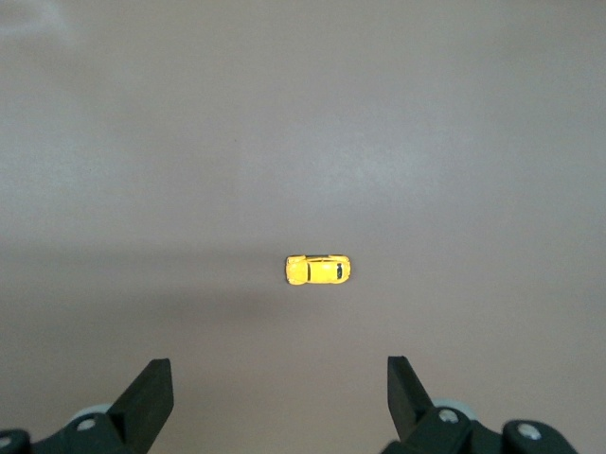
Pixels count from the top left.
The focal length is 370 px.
Where in the image can you see the yellow beetle car?
(318,270)

